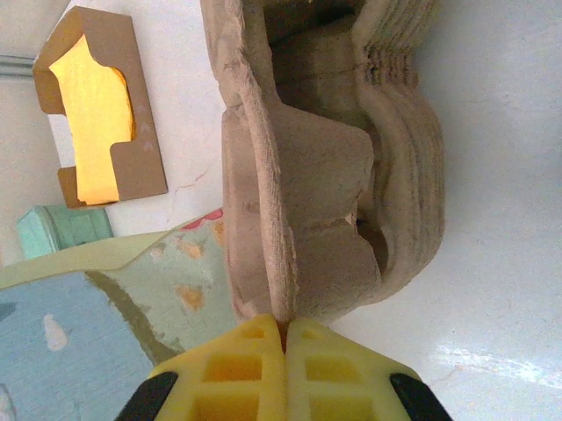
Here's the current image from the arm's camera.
* **the surface at (x=65, y=310) distance from lens:** 17.8 cm.
* **the surface at (x=185, y=116) depth (from camera):** 35.8 cm.
* **distance from camera to the surface at (x=213, y=203):** 35.7 cm.
* **measured depth of the surface at (x=175, y=194):** 40.6 cm.
* **the surface at (x=213, y=203) ↔ the surface at (x=65, y=310) distance:** 19.4 cm.
* **depth offset the surface at (x=93, y=146) relative to the surface at (x=290, y=304):** 38.4 cm.
* **Distance (the surface at (x=175, y=194), the surface at (x=185, y=116)):** 9.6 cm.
